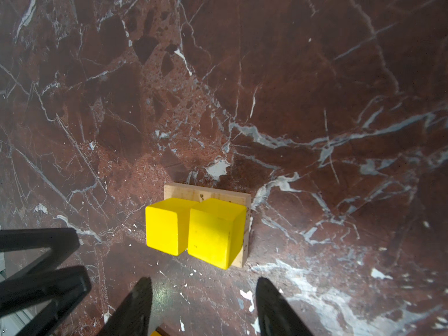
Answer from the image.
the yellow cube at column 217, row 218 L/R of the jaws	right
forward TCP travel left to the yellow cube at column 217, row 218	3.3 cm
